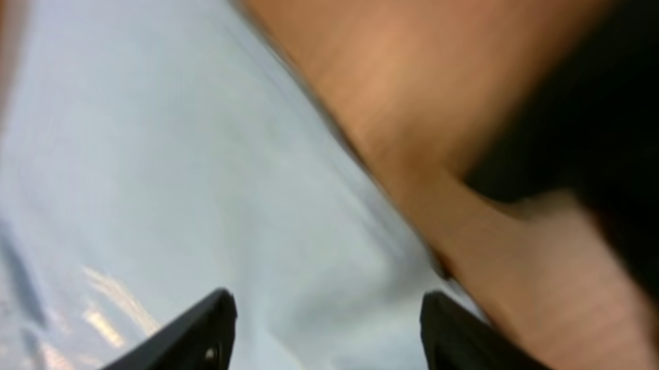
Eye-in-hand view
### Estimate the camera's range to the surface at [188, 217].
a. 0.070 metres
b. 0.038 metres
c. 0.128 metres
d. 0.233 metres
d.

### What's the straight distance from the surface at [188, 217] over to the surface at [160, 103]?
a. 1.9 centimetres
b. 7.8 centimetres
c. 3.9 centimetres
b.

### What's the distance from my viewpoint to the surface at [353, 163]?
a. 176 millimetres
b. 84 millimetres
a.

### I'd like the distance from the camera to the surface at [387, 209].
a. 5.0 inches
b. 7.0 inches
b.

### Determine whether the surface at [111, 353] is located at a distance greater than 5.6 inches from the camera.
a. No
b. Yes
b.

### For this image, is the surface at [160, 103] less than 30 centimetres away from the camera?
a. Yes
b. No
a.

